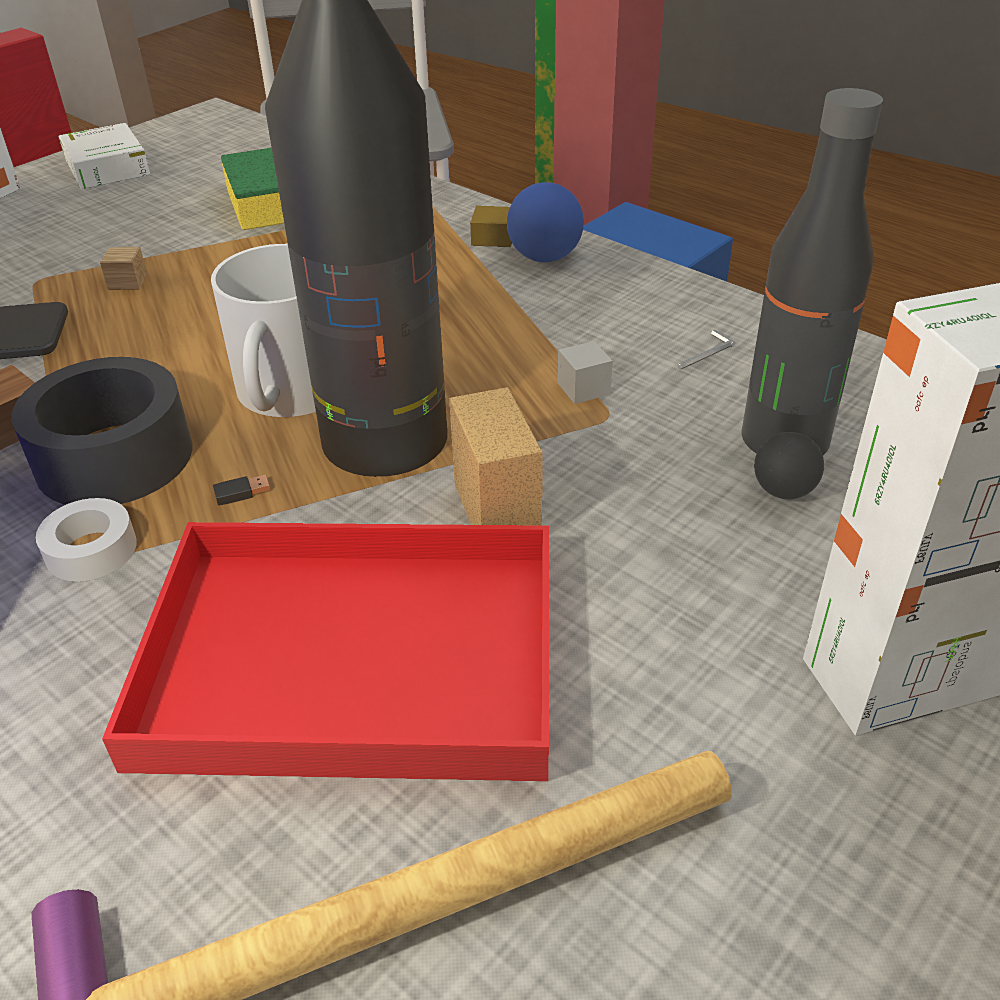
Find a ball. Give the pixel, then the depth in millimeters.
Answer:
[545, 222], 860 millimeters

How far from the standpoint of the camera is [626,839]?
0.466 m

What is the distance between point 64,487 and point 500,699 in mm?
323

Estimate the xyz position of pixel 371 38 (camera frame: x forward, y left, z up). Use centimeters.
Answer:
(53.2, 6.6, 23.8)

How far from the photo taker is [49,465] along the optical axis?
2.129 ft

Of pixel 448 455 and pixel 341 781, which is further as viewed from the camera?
pixel 448 455

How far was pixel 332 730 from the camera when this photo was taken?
1.730 feet

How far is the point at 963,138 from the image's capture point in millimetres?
3237

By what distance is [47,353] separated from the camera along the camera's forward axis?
31.77 inches

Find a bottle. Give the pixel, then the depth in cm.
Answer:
(816, 284), 60.3 cm

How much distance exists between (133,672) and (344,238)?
0.849 feet

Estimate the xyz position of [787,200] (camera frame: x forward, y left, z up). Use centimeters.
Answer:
(313.4, -87.5, 91.1)

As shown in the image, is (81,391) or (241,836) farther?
(81,391)

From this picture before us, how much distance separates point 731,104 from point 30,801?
3633 millimetres

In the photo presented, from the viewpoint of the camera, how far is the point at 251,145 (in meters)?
1.122

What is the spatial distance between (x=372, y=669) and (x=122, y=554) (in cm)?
18.2

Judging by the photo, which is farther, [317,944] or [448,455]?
[448,455]

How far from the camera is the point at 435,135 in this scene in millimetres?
2380

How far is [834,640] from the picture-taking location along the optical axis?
522 mm
